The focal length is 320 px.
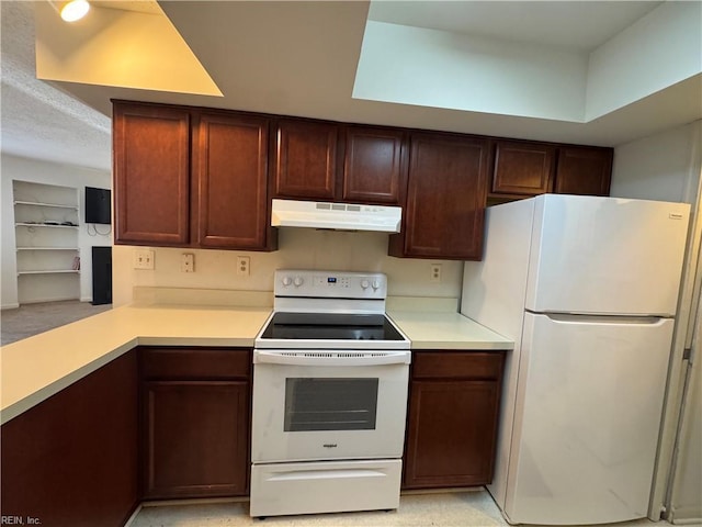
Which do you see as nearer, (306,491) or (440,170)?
(306,491)

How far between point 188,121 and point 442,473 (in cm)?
229

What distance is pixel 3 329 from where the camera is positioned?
13.1 feet

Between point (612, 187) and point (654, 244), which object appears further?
point (612, 187)

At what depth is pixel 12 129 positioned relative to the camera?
134 inches

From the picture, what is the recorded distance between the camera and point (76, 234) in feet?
18.1

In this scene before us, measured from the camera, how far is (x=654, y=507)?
1613mm

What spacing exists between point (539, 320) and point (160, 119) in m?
2.12

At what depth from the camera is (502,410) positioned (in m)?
1.65

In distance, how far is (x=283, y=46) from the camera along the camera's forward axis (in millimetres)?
1100

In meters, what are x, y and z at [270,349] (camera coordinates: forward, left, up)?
(1.46, 0.37, -0.40)

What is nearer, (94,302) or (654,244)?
(654,244)

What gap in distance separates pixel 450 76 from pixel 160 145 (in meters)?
1.51

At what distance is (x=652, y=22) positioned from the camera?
131cm

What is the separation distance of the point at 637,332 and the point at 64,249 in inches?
290

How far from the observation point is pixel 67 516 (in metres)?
1.07

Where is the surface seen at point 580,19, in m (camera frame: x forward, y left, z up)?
(1.38, -1.00, 1.06)

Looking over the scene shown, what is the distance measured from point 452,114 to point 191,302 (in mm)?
1897

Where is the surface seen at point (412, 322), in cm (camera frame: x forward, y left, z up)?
(193, -38, -36)

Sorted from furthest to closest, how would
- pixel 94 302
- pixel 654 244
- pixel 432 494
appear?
pixel 94 302 > pixel 432 494 > pixel 654 244

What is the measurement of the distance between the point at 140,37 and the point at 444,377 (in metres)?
2.14

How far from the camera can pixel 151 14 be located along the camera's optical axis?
144cm

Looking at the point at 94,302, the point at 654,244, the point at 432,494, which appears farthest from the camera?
the point at 94,302
